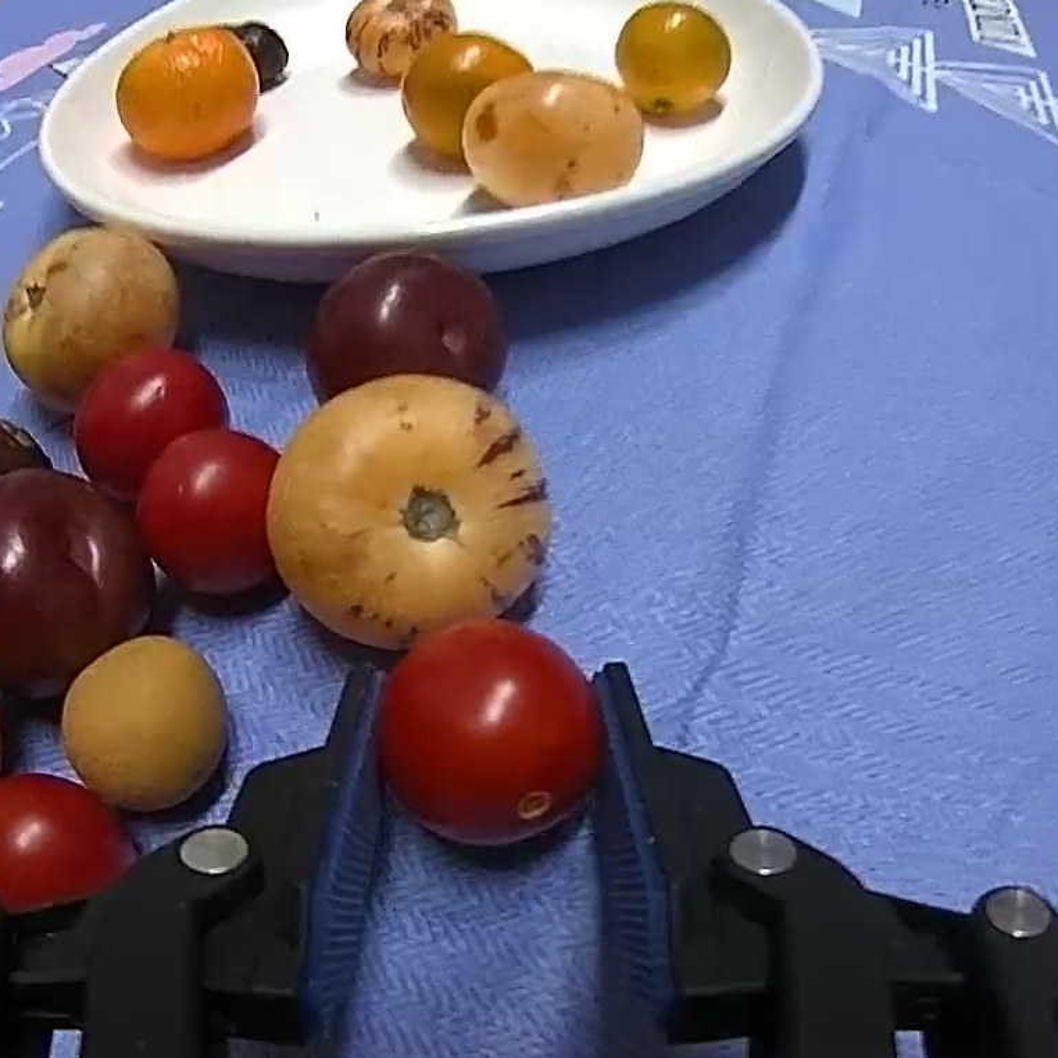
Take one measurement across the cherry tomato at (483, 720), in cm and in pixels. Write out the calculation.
Actual size ≈ 3.0 cm
Endpoints: (454, 626), (521, 840)
Apparent size = √((521 − 454)² + (840 − 626)²) = 224 px
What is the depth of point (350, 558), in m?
0.13
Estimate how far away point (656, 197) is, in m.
0.18
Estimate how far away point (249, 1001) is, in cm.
6.1
